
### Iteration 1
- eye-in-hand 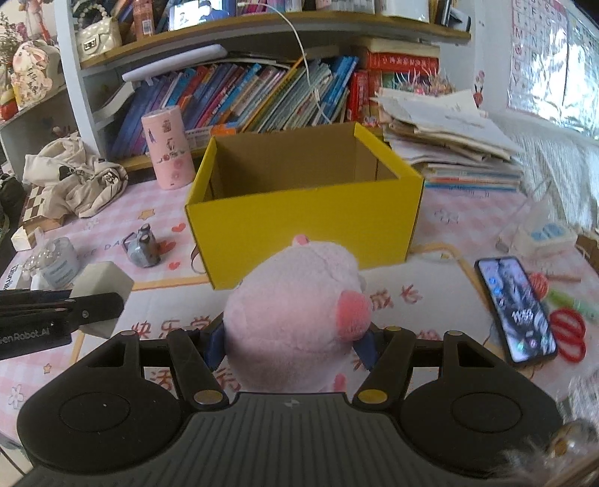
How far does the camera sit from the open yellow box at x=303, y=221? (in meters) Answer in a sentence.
It's about 0.274 metres away.

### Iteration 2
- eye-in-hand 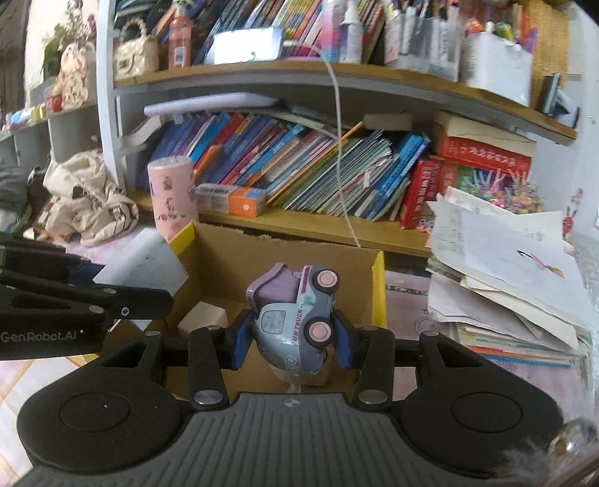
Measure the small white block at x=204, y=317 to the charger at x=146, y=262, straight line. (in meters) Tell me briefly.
Roughly 0.190 metres in a straight line.
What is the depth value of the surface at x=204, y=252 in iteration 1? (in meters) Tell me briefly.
Roughly 0.284 metres from the viewpoint.

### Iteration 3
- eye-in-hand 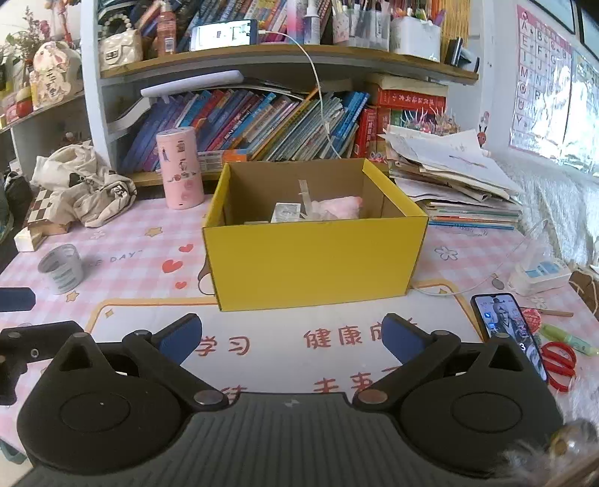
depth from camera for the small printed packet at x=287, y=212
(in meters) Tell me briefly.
Looks like 0.417 metres.
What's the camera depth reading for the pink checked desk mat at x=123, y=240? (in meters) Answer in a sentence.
It's about 0.463 metres away.

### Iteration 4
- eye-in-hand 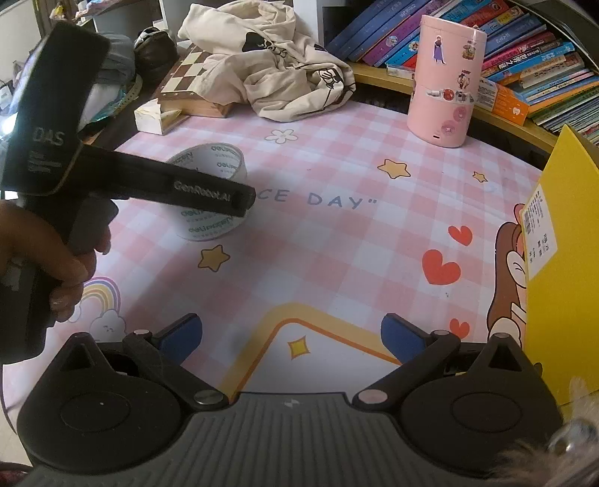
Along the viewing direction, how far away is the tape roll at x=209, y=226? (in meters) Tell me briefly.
0.215 metres.
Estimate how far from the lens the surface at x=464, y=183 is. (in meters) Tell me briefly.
0.255 metres, roughly.

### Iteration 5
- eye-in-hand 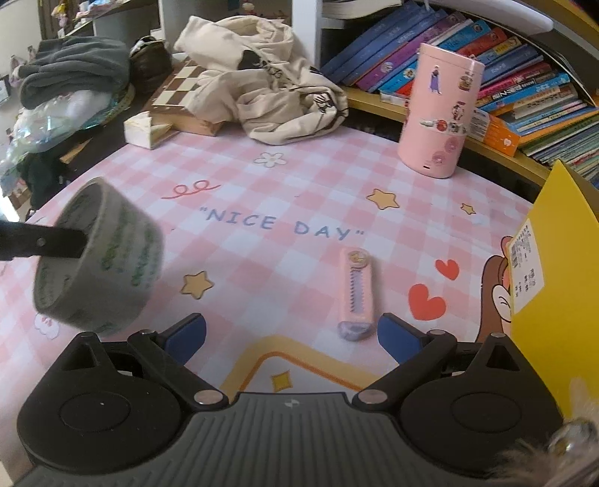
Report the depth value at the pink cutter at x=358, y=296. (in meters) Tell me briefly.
0.193 metres, roughly.
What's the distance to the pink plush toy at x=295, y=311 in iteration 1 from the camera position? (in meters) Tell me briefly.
Estimated at 0.103 metres.
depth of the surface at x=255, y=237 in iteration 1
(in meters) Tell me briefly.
0.280 metres, roughly.
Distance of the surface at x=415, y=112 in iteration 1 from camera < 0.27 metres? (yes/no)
no
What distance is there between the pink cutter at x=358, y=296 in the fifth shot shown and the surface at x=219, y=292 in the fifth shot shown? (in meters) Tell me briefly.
Roughly 0.101 metres in a straight line.
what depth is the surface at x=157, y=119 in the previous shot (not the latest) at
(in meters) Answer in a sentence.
I'd estimate 0.347 metres.
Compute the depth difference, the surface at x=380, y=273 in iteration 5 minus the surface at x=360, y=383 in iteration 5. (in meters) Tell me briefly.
0.058 metres more distance.
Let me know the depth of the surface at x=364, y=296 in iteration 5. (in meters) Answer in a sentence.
The camera is 0.191 metres from the surface at x=364, y=296 in iteration 5.
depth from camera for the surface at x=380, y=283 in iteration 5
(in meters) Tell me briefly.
Around 0.209 metres.
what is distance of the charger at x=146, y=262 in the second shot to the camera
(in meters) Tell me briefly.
Depth: 0.149 metres.
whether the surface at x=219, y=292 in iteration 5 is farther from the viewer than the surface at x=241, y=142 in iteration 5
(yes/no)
no
